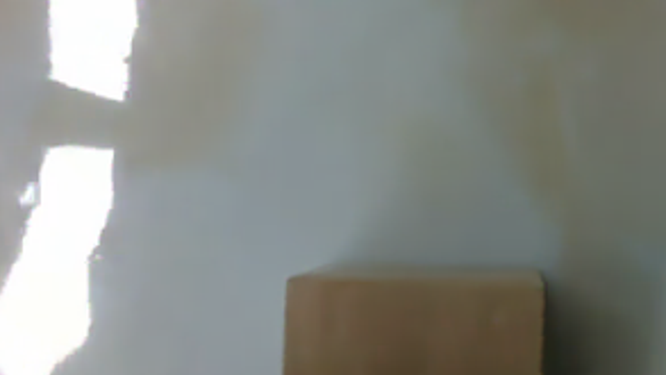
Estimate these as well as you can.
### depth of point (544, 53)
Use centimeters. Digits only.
28.9

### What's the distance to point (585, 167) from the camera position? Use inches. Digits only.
11.3

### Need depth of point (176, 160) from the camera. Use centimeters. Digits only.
31.1

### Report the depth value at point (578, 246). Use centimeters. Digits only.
28.7

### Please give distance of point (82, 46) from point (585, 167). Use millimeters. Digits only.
154

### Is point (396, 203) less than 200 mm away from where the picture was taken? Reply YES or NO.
NO

